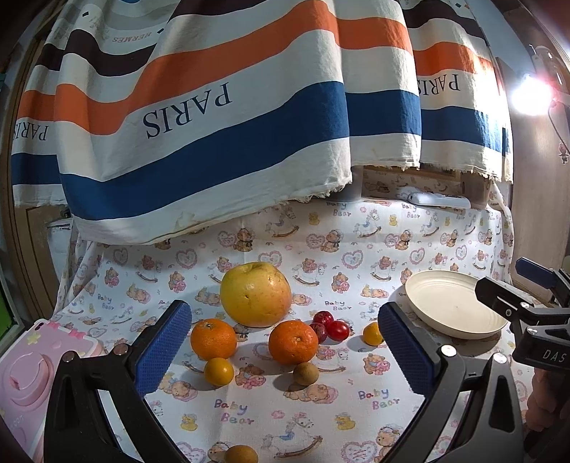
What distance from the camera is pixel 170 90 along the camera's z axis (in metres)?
0.215

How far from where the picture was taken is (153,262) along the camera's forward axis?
0.311 metres

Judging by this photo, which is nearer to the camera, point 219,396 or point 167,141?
point 219,396

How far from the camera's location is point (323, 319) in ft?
0.822

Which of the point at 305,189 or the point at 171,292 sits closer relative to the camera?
the point at 305,189

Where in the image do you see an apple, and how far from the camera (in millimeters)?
(256, 295), 237 millimeters

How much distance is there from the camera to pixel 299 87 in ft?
0.646

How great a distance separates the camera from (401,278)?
351mm

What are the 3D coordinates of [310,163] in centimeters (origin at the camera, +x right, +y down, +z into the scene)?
(2.5, -6.5, 20.6)

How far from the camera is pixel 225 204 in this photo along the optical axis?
24.7cm

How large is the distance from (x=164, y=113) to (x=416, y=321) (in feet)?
1.431

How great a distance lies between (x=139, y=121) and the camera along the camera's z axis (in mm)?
209

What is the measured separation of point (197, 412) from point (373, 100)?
1.342 feet

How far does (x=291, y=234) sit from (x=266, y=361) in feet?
0.590

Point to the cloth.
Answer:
(320, 412)

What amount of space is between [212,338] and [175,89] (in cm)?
30.1

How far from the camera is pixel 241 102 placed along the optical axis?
0.756ft

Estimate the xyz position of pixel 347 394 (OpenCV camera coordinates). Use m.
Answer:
(0.058, 0.150, 0.157)

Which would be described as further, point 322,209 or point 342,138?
point 322,209
